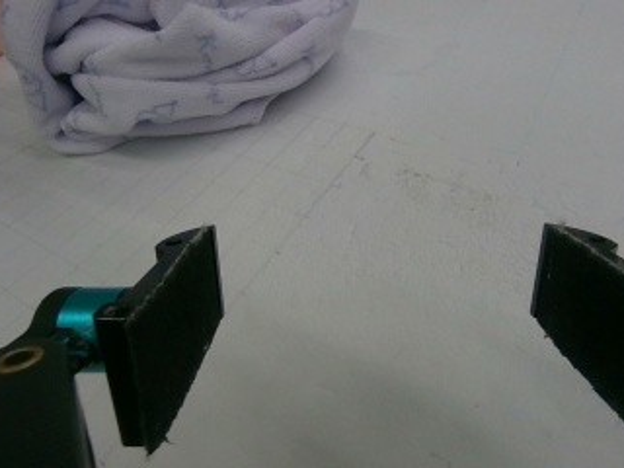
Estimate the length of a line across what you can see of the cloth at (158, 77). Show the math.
Actual size ≈ 16.1 cm
Endpoints: (20, 77), (311, 77)
Apparent size = 311 - 20 = 291 px
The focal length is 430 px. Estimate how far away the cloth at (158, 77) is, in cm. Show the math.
Depth = focal length · actual size / apparent size = 430 · 16.1 / 291 = 23.8 cm
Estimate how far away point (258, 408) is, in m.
0.15
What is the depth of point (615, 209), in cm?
19.0
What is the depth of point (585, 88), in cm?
25.6
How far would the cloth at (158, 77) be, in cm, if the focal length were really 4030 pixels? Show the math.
Depth = focal length · actual size / apparent size = 4030 · 16.1 / 291 = 223.0 cm
